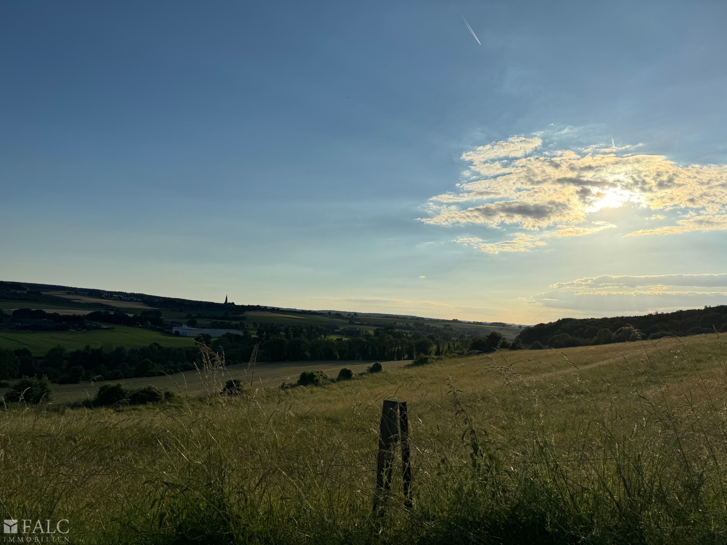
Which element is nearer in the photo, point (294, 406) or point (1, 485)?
point (1, 485)

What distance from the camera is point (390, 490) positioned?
3.74 m

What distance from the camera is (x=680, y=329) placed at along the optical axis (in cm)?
4666

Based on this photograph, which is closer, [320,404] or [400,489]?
[400,489]

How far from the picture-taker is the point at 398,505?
3559 mm

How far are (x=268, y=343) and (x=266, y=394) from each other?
6122 cm

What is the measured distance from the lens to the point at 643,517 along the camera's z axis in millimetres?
3006

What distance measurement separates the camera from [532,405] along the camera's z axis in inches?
173

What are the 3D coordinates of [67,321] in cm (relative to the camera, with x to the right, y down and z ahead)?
(-5103, 838, 7369)

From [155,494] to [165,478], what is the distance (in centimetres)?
28

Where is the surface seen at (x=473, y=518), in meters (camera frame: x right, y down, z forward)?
(0.85, 1.89, 3.29)

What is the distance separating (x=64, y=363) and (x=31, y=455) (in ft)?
188

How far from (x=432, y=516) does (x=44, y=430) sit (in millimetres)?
9142

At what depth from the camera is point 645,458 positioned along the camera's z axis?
12.4 feet

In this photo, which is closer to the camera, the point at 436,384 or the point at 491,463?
the point at 491,463

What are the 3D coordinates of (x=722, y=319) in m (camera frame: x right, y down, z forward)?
(41.57, 5.46, 49.53)

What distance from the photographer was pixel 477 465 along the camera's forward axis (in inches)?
146

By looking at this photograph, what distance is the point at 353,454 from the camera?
5902 millimetres

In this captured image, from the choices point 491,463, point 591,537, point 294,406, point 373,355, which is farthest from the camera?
point 373,355

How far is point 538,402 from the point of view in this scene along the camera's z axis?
4.60m

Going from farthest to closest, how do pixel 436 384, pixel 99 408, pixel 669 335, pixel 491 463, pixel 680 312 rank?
pixel 680 312 → pixel 669 335 → pixel 436 384 → pixel 99 408 → pixel 491 463

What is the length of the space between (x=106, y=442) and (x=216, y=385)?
268 inches

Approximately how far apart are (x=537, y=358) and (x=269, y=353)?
145ft
